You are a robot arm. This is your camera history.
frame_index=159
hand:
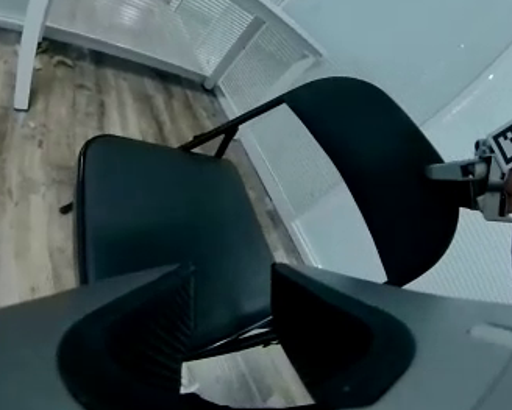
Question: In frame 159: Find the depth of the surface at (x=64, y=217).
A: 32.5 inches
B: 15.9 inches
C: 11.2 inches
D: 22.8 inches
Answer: D

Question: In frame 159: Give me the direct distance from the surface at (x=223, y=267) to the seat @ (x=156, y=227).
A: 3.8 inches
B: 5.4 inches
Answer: B

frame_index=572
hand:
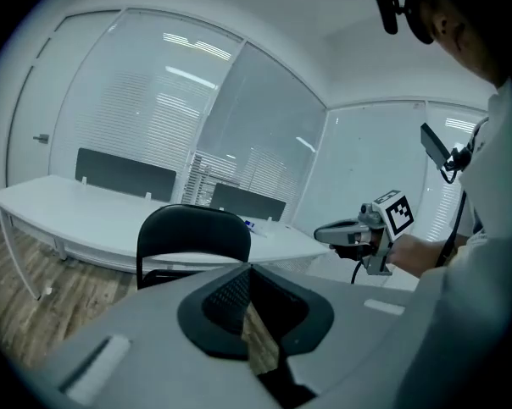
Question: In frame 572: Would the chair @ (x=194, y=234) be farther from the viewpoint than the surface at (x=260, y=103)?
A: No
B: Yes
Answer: A

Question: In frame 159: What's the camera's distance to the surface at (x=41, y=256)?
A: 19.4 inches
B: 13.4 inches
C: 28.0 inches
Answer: A

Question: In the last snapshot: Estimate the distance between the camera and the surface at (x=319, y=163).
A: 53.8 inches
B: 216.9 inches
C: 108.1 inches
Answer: A

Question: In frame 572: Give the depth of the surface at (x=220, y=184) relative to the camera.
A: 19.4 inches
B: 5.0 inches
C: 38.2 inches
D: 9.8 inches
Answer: C

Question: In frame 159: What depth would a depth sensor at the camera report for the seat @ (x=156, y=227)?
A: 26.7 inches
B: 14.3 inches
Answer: B

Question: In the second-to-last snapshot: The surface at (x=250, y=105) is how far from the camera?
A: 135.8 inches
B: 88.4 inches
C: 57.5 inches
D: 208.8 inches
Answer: C

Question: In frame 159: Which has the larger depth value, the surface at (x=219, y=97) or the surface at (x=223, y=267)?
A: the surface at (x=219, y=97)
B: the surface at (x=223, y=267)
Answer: A

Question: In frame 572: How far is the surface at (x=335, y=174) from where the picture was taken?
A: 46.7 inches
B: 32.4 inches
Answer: A

